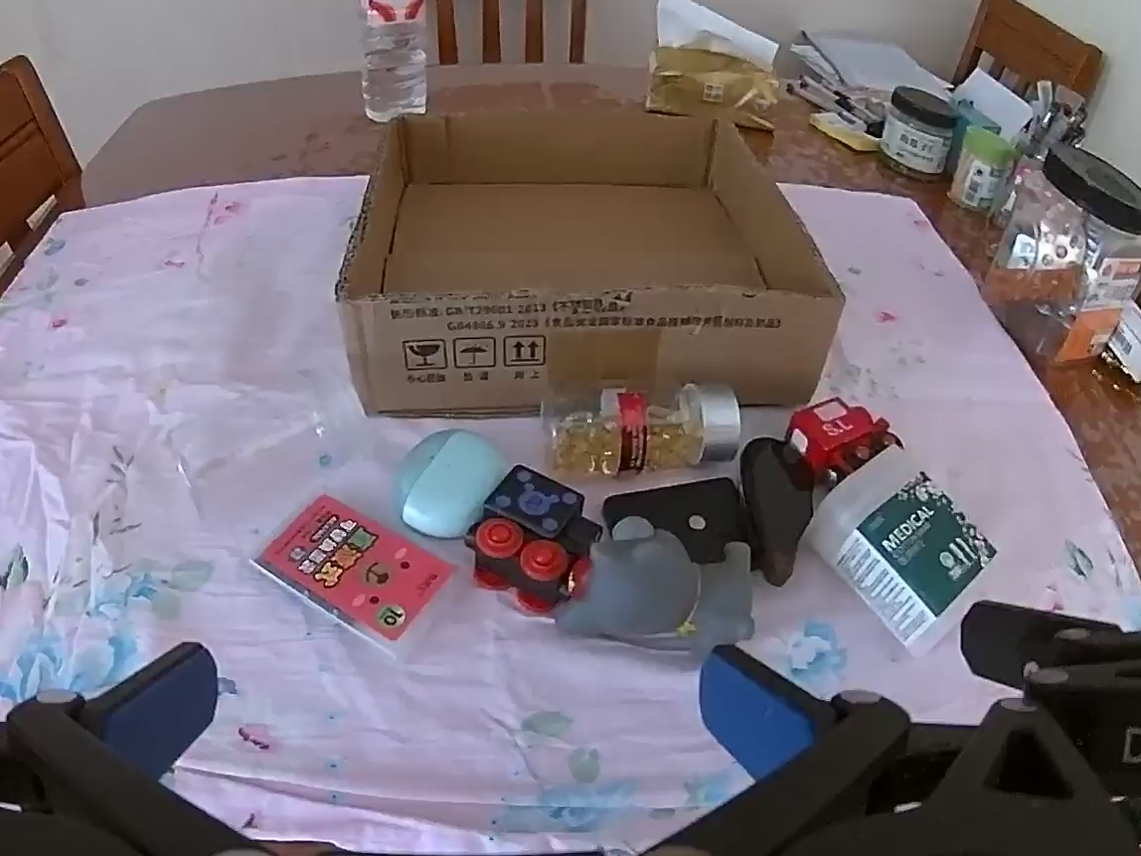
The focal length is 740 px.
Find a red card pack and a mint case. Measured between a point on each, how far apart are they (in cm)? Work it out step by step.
Red card pack: pixel (359, 567), depth ≈ 31.6 cm
Mint case: pixel (451, 481), depth ≈ 33.2 cm
Difference across the image ≈ 5.4 cm
Depth difference = 33.2 - 31.6 = 1.6 cm
Total distance = sqrt(difference across the image^2 + depth difference^2) = sqrt(5.4^2 + 1.6^2) = 5.6 cm
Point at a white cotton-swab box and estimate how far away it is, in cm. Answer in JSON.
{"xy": [906, 549], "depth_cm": 27.2}
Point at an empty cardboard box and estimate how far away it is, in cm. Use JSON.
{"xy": [587, 349], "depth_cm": 35.1}
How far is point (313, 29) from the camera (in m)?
1.244
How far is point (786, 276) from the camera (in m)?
0.394
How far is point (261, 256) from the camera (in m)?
0.490
